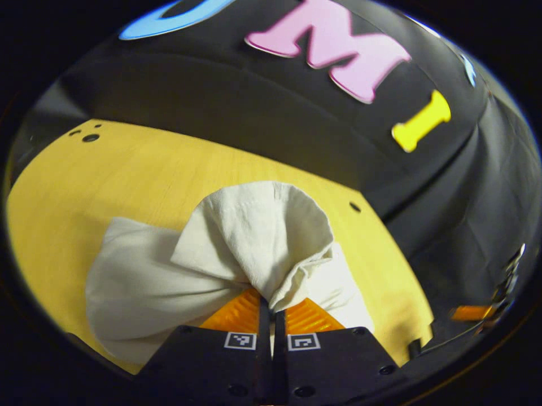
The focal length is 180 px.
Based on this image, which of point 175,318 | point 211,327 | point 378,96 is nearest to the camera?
point 211,327

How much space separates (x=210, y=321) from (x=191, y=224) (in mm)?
74

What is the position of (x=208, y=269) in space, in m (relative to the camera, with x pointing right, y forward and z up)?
(-0.045, 0.115, -0.053)

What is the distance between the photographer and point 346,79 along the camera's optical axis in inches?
10.13

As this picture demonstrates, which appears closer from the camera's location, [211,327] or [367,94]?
[211,327]

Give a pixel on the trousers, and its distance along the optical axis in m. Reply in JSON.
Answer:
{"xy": [230, 254], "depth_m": 0.124}

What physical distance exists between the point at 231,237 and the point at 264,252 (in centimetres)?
2.7

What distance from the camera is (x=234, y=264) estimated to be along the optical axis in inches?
4.80

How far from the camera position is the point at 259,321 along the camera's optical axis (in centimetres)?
8.3

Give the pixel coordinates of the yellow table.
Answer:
(100, 181)

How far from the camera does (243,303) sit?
10.2 cm

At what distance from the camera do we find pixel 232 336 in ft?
0.193

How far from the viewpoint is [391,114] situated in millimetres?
312

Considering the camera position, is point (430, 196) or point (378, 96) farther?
point (430, 196)

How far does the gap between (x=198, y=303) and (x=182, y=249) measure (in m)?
0.052

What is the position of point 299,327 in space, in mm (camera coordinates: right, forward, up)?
(15, 73, -75)

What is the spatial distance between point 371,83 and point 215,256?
435 mm

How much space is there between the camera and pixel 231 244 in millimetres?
119

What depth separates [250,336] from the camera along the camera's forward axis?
61 mm
